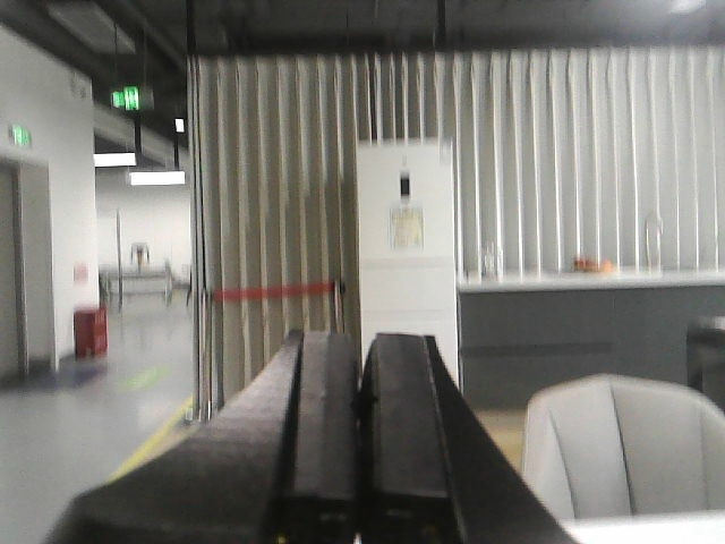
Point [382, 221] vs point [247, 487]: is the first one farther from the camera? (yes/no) yes
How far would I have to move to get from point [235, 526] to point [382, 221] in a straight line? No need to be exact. 3.2 metres
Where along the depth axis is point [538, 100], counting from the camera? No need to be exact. 3.9 metres
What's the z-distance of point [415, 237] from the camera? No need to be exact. 3.3 metres
